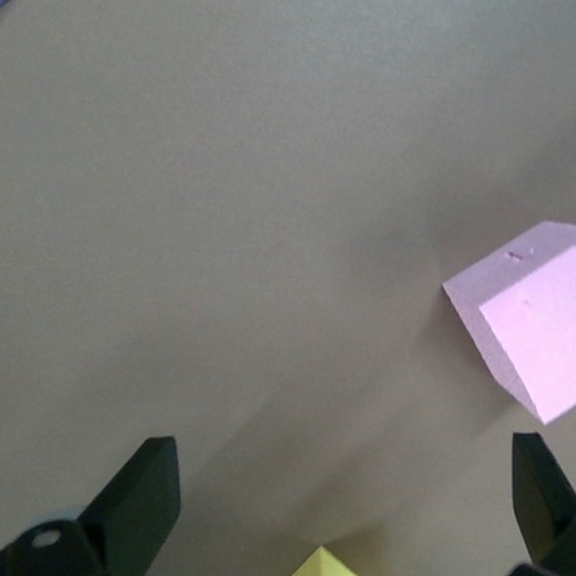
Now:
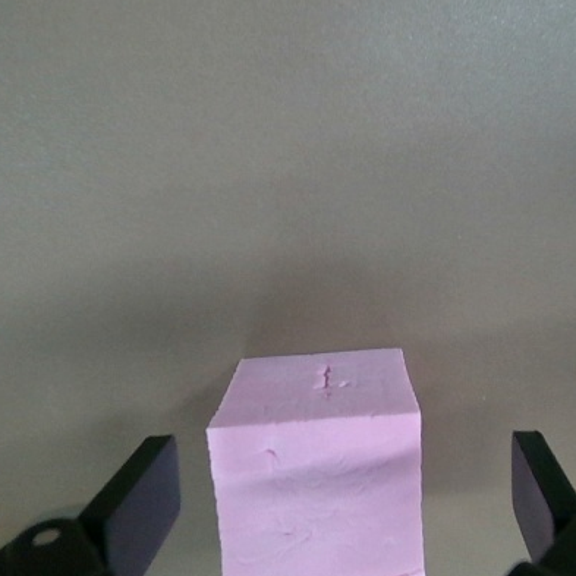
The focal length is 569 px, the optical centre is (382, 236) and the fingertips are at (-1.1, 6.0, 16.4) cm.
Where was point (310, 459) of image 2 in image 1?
[551, 295]
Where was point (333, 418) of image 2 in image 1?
[551, 260]
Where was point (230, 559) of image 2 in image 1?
[533, 386]
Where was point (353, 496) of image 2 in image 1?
out of view
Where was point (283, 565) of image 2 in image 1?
[567, 373]
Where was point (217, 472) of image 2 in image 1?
[498, 333]
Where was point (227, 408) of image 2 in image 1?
[474, 297]
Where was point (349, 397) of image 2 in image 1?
[546, 250]
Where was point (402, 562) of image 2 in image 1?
out of view
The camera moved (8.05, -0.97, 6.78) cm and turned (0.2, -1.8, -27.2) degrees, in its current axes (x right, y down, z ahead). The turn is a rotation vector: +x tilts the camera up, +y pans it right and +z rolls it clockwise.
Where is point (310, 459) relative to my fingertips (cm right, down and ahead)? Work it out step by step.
Match in image 1: (551, 295)
Lens distortion: small
Corrected for the turn = (551, 295) rotated by (-0.2, 1.8, 27.2) degrees = (523, 373)
Shift in x = 523 − 310 = 213 px
Pixels from centre = 523 − 382 = 141 px
Depth = (focal length × move right − pixels from centre × move ahead) ÷ shift = (569 × 8.05 − 141 × 6.78) ÷ 213 = (4580.45 − 955.98) ÷ 213 = 3624.47 ÷ 213 = 17.0 cm
Right of the camera = (x − centre x) × depth ÷ focal length = (310 − 382) × 17.0 ÷ 569 = -2.2 cm
Down from the camera = (y − centre y) × depth ÷ focal length = (459 − 236) × 17.0 ÷ 569 = 6.7 cm
Offset = (right, down, depth) − fingertips = (-2.2, 6.7, 17.0) − (-1.1, 6.0, 16.4) = (-1.1, 0.7, 0.6) cm
Between the fingers? maybe
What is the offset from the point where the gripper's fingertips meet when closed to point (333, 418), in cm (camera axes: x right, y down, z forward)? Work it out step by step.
Match in image 1: (551, 260)
Lens distortion: small
Corrected for the turn = (551, 260) rotated by (-0.2, 1.8, 27.2) degrees = (540, 342)
Shift in x = 540 − 333 = 207 px
Pixels from centre = 540 − 382 = 158 px
Depth = (focal length × move right − pixels from centre × move ahead) ÷ shift = (569 × 8.05 − 158 × 6.78) ÷ 207 = (4580.45 − 1071.24) ÷ 207 = 3509.21 ÷ 207 = 17.0 cm
Right of the camera = (x − centre x) × depth ÷ focal length = (333 − 382) × 17.0 ÷ 569 = -1.5 cm
Down from the camera = (y − centre y) × depth ÷ focal length = (418 − 236) × 17.0 ÷ 569 = 5.4 cm
Offset = (right, down, depth) − fingertips = (-1.5, 5.4, 17.0) − (-1.1, 6.0, 16.4) = (-0.4, -0.6, 0.6) cm
Between the fingers? maybe
